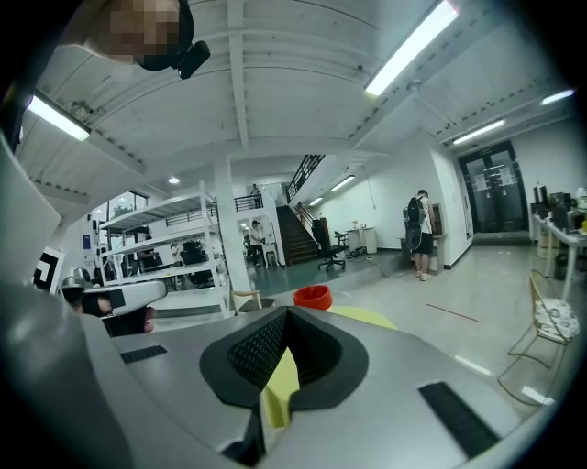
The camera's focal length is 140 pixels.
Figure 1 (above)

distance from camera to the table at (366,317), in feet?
roughly 1.9 feet
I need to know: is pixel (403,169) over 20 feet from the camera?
no
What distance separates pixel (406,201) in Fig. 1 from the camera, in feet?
roughly 8.0 feet
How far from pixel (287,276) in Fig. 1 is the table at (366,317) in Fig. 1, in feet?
roughly 7.7 feet
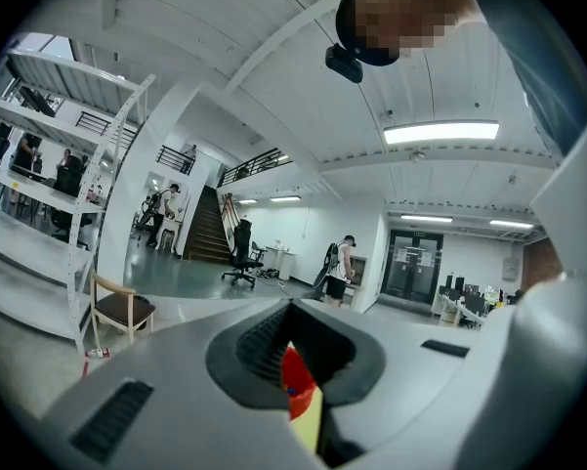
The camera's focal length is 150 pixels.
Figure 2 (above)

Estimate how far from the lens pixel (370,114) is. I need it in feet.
roughly 4.2 feet
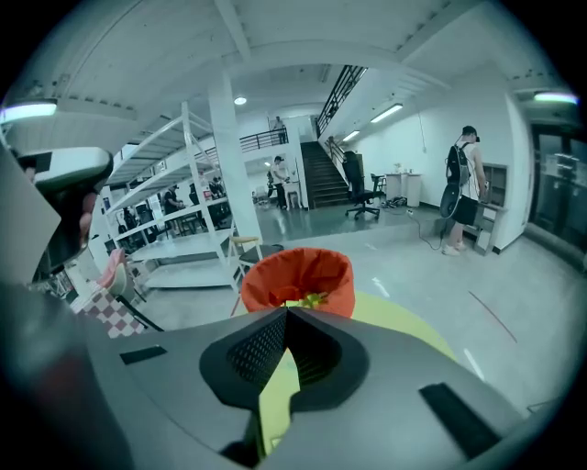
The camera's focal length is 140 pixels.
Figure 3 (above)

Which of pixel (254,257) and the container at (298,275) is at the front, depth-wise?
the container at (298,275)
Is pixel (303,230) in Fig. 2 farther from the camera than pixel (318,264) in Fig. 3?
yes
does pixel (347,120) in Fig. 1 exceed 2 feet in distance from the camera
yes
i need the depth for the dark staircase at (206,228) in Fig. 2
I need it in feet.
roughly 11.3 feet
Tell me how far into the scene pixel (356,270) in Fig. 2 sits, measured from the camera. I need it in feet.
roughly 9.3 feet
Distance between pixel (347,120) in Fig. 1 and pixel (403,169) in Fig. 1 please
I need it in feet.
roughly 5.6 feet
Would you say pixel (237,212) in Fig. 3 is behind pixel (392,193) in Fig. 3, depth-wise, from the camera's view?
no
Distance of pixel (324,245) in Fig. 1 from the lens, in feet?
roughly 9.0 feet
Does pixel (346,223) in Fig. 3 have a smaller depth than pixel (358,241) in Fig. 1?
yes
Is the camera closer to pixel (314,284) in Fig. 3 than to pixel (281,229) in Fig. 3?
yes
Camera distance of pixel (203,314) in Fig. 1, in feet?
roughly 5.6 feet
